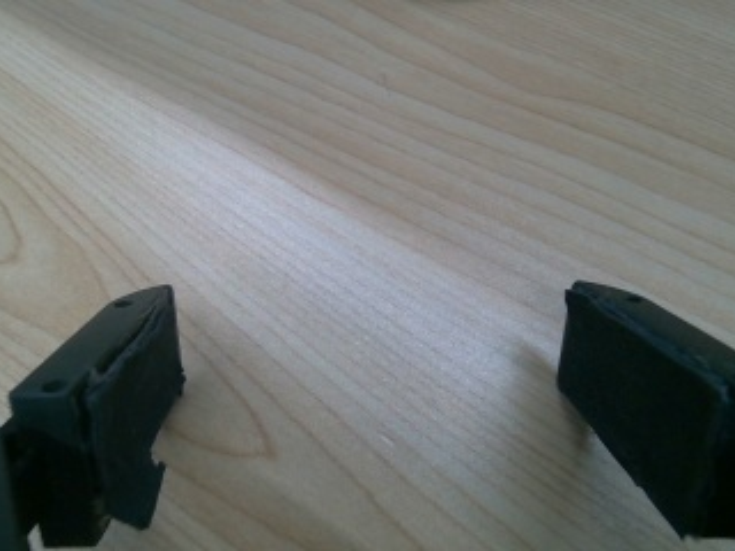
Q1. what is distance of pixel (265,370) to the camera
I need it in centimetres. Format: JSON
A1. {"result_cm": 10.3}

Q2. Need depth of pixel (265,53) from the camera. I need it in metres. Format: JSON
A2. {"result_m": 0.151}

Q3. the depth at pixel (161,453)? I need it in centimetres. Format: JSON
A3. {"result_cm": 9.4}

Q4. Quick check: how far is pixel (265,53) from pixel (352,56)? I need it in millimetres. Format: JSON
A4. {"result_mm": 27}

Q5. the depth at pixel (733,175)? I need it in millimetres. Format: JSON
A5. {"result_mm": 137}

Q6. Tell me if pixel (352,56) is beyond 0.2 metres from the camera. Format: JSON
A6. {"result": false}

